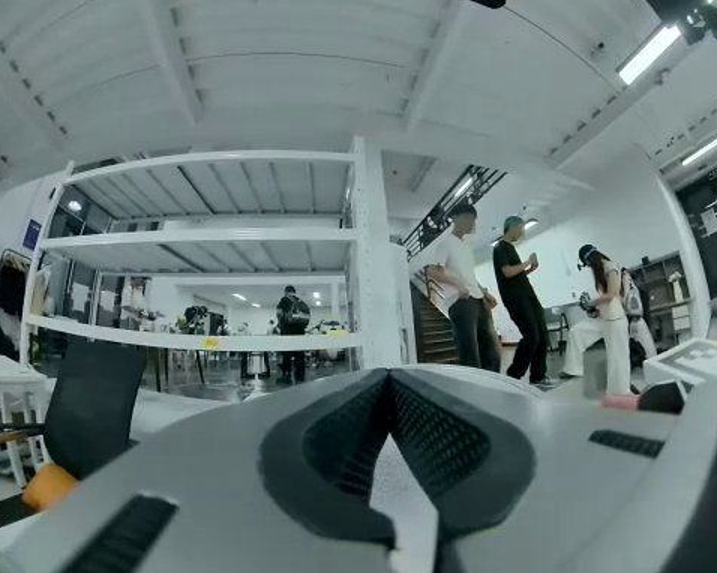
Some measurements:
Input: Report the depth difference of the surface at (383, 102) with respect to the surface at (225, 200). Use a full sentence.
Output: Taking the surface at (225, 200) as the reference, the surface at (383, 102) is farther away by 0.3 metres.
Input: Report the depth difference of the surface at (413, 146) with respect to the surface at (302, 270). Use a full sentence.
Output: Taking the surface at (302, 270) as the reference, the surface at (413, 146) is farther away by 0.3 metres.
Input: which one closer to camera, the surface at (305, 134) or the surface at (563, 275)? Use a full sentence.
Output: Depth-wise, of the surface at (305, 134) and the surface at (563, 275), the nearer is the surface at (305, 134).
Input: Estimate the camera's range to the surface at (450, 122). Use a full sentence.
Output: Relative to the camera, the surface at (450, 122) sits at a depth of 1.7 metres.
